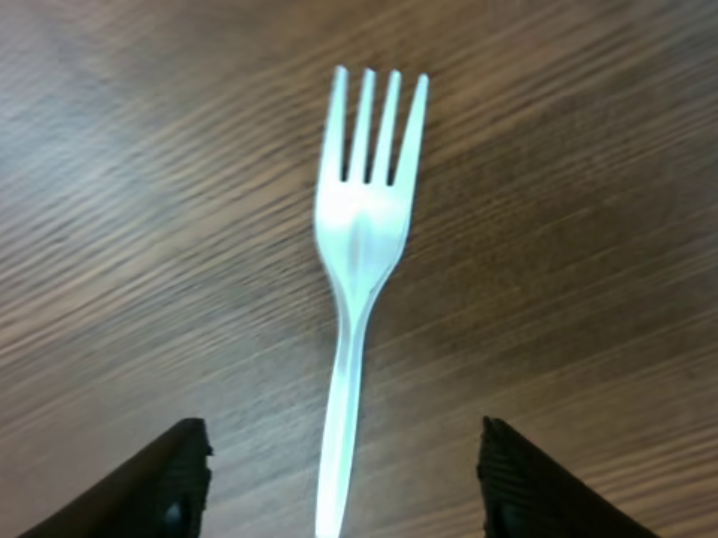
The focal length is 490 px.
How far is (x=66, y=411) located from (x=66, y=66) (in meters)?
0.112

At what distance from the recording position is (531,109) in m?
0.129

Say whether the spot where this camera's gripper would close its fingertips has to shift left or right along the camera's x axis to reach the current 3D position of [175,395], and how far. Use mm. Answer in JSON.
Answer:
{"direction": "left", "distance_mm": 58}

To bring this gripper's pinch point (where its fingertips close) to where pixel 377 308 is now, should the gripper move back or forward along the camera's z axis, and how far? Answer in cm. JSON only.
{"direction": "forward", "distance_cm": 5.5}

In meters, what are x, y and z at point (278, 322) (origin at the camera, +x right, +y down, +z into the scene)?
(-0.025, 0.017, 0.151)

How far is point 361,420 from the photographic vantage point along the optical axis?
165 millimetres

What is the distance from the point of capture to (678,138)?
13.3 cm

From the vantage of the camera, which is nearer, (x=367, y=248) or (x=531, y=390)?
(x=367, y=248)

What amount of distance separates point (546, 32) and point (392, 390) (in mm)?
113

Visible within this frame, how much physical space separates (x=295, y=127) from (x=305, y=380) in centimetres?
8.0

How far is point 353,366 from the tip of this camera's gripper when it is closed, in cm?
6.0

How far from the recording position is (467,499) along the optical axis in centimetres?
17.9

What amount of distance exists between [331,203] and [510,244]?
0.054 metres

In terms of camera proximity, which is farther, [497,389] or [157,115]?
[497,389]

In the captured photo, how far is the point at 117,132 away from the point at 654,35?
142mm

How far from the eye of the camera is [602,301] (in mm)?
150

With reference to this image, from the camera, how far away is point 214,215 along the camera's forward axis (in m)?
0.139

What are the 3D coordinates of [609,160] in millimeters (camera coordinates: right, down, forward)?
(69, -30, 135)

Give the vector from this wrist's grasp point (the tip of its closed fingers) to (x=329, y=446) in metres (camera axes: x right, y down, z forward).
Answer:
(-0.007, 0.028, 0.074)

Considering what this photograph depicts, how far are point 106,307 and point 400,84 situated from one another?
0.359 ft

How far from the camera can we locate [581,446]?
6.73 inches

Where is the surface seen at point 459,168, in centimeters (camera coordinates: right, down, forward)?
(2.8, -2.8, 13.5)

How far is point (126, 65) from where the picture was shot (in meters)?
0.123

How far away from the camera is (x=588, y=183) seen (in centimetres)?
13.7

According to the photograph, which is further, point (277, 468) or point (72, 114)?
point (277, 468)
